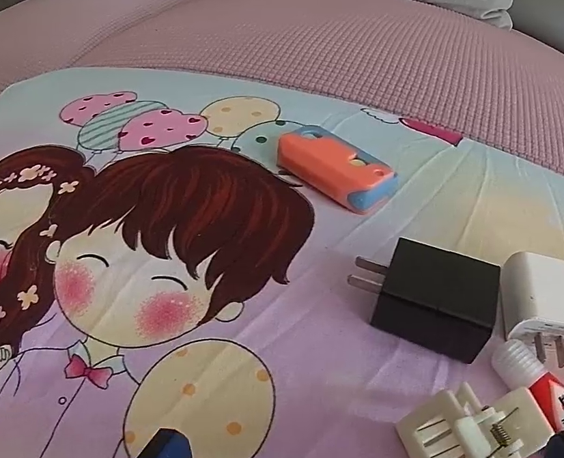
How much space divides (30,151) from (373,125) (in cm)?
26.0

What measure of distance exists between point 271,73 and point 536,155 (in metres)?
0.255

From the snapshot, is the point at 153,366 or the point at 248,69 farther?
the point at 248,69

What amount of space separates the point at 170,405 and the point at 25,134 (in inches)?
10.40

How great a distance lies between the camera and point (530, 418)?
0.110 meters

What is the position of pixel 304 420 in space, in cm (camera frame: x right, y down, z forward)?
(0.7, 7.5, 15.2)

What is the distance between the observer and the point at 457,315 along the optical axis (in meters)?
0.156

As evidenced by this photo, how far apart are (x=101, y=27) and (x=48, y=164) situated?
44.4 centimetres

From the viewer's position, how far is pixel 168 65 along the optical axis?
415mm

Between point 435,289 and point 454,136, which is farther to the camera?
point 454,136

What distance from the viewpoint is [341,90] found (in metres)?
0.366

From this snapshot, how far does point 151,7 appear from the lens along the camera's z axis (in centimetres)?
65.0

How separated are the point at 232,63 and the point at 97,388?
339 millimetres

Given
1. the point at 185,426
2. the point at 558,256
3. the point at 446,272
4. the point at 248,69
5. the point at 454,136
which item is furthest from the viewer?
the point at 248,69

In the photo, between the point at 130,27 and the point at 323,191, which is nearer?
the point at 323,191

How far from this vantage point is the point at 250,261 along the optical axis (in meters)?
0.206

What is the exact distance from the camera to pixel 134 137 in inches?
11.07

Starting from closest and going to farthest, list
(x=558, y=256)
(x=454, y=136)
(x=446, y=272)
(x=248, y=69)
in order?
(x=446, y=272)
(x=558, y=256)
(x=454, y=136)
(x=248, y=69)

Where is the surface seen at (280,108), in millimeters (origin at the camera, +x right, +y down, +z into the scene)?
(-4, -94, 318)

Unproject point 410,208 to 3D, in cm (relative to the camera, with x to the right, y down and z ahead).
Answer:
(7.5, -1.3, 24.0)

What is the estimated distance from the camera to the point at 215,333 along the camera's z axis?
0.179m

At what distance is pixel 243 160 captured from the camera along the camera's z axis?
267 millimetres

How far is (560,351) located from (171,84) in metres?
0.356
